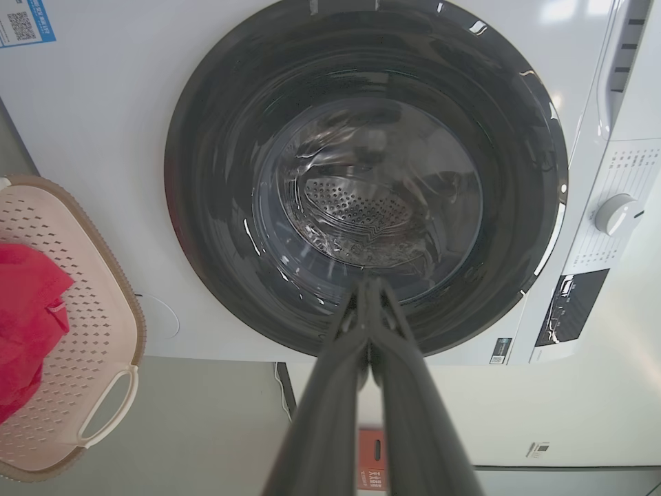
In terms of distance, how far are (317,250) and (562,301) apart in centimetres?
38.4

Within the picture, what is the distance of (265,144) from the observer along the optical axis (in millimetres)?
406

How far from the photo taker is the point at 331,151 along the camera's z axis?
423 mm

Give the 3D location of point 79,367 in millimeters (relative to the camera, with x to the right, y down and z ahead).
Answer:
(-335, 160, 480)

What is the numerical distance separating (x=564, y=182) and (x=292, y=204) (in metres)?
0.34

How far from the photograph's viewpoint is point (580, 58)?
0.30m

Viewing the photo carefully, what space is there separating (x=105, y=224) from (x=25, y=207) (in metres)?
0.12

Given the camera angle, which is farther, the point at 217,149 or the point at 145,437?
the point at 145,437

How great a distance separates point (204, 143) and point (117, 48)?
0.13 meters

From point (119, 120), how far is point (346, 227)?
30.8 centimetres

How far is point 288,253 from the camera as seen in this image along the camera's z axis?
1.622ft

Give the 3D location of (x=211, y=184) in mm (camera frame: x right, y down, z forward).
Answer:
(-143, -77, 419)

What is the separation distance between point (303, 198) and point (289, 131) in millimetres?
95

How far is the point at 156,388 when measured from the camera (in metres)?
0.76

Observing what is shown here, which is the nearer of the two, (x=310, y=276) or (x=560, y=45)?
(x=560, y=45)

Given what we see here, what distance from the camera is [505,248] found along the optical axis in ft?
1.32

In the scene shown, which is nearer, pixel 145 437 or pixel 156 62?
pixel 156 62

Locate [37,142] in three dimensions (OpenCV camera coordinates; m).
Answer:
(-0.377, -0.136, 0.456)

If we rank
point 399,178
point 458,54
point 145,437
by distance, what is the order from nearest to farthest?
1. point 458,54
2. point 399,178
3. point 145,437

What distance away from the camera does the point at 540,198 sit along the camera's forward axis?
35.2cm

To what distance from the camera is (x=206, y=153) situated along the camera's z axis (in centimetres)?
39.9

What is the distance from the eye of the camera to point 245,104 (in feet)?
1.21

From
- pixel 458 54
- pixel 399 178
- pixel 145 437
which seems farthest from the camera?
pixel 145 437
